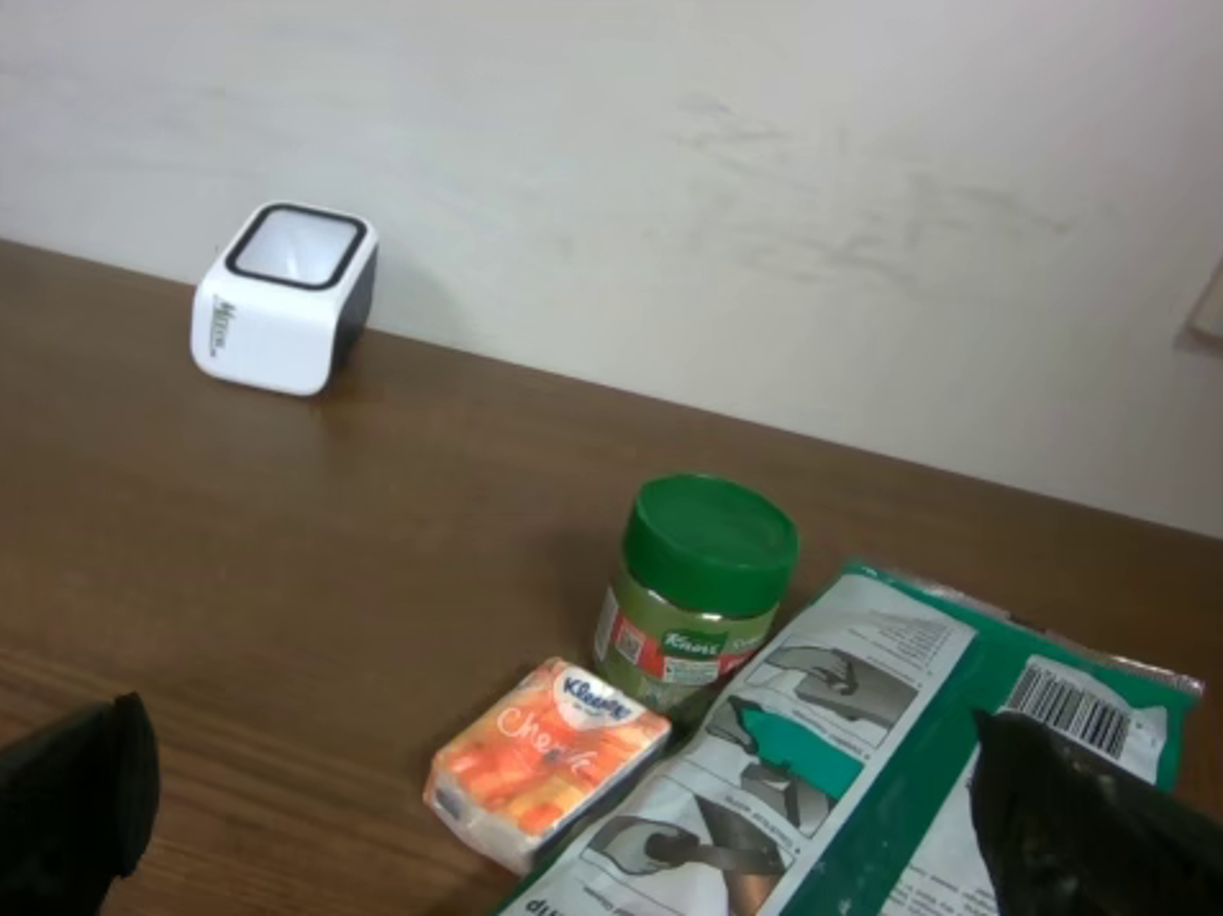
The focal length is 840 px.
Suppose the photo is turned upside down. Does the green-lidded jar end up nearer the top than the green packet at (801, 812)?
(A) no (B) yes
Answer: (A)
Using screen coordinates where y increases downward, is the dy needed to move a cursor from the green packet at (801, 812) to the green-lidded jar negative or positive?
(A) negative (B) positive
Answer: (A)
